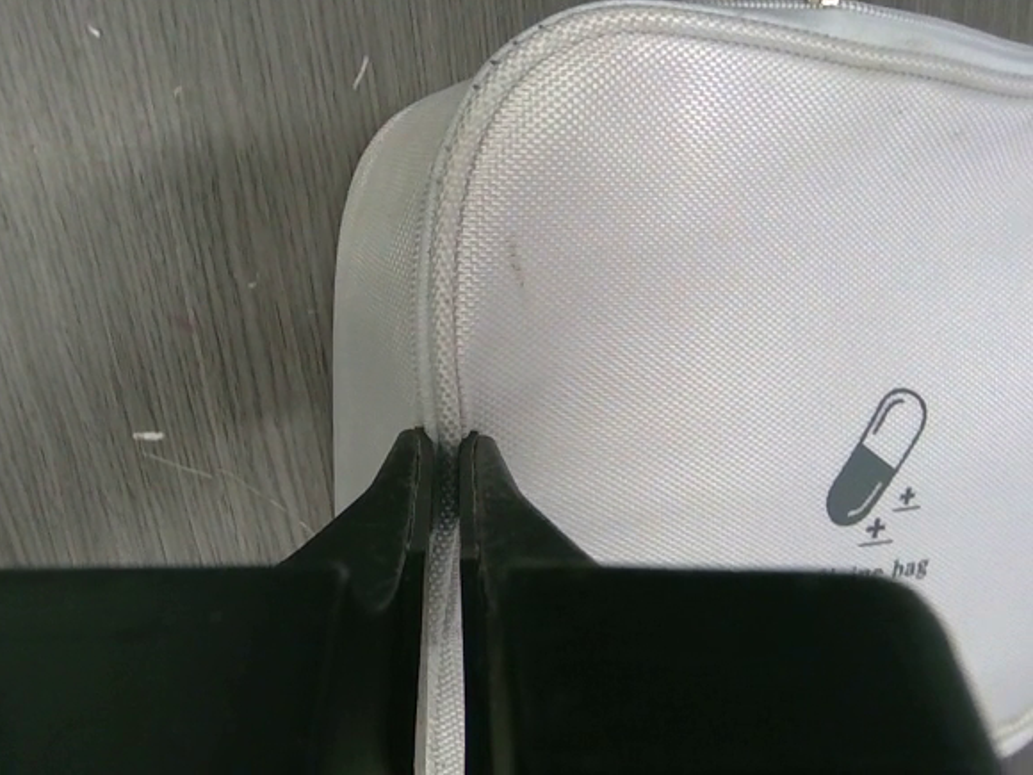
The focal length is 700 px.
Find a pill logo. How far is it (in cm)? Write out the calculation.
Position in the image: (894, 428)
Endpoints: (838, 525), (914, 394)
Apparent span = √((914 − 838)² + (525 − 394)²) = 151 px
True span ≈ 4.0 cm
Distance from the camera = focal length × true span ÷ apparent span = 700 × 4.0 ÷ 151 = 18.5 cm
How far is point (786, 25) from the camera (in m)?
0.141
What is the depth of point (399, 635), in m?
0.073
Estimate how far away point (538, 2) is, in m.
0.218
